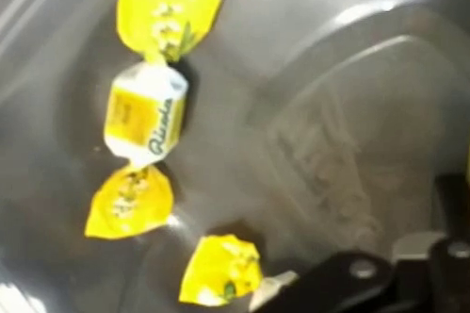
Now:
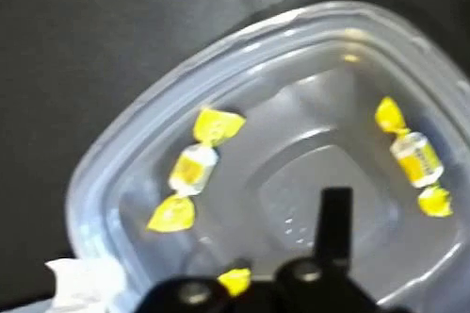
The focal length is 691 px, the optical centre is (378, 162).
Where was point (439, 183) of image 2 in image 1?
out of view
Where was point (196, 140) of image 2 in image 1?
[132, 51]
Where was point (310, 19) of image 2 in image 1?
out of view
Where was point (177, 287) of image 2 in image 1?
on the gripper
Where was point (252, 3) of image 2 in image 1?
out of view
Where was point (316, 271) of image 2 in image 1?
on the gripper
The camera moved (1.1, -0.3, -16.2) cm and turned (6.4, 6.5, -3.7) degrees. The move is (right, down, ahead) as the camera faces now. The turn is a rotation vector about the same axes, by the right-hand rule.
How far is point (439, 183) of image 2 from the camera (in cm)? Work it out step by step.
Same point in image 1: out of view, so can't triangulate
Estimated depth ≈ 32.0 cm
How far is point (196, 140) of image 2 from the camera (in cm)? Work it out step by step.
Same point in image 1: (132, 51)
Lens distortion: small
With the camera's turn undone = (132, 51) rotated by (-6.4, -6.5, 3.7) degrees = (49, 107)
Shift in x = 49 − 196 = -147 px
Pixels from centre = 49 − 378 = -329 px
Depth = (focal length × move right − pixels from centre × move ahead) ÷ shift = (691 × 1.1 − (-329) × (-16.2)) ÷ (-147) = (760.1 − 5329.8) ÷ (-147) = -4569.7 ÷ (-147) = 31.1 cm
